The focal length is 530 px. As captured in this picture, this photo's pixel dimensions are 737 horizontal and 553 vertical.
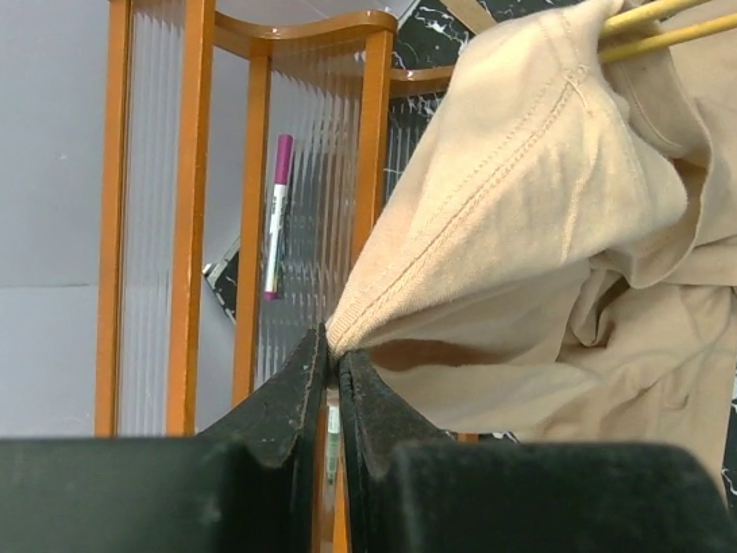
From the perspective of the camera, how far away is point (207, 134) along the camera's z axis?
0.315 m

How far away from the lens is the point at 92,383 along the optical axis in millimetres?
548

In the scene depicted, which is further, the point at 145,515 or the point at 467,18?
the point at 467,18

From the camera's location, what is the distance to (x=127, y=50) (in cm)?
35.1

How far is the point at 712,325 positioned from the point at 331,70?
1.130ft

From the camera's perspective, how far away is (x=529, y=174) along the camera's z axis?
148mm

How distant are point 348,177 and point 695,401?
0.319 meters

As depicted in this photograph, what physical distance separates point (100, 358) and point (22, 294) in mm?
275

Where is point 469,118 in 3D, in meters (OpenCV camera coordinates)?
(0.029, -0.045, 0.154)

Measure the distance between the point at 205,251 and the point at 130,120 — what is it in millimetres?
374

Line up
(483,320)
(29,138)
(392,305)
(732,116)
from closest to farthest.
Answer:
(392,305), (483,320), (732,116), (29,138)

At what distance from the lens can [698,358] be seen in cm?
40.1

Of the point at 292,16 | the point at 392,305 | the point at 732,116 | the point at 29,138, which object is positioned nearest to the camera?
the point at 392,305

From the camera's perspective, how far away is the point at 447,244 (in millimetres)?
141

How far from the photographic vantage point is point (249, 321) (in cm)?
47.0

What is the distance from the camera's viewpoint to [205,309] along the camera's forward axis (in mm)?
738

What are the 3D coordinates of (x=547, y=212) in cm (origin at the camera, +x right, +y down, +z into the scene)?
(5.0, -1.8, 15.2)

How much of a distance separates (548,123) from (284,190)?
1.058 feet

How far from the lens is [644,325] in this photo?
39.4 cm

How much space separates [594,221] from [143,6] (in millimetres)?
331

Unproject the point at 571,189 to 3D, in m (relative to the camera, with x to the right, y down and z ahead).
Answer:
(0.058, -0.025, 0.153)

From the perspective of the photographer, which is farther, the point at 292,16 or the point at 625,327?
the point at 292,16

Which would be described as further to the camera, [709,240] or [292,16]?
[292,16]
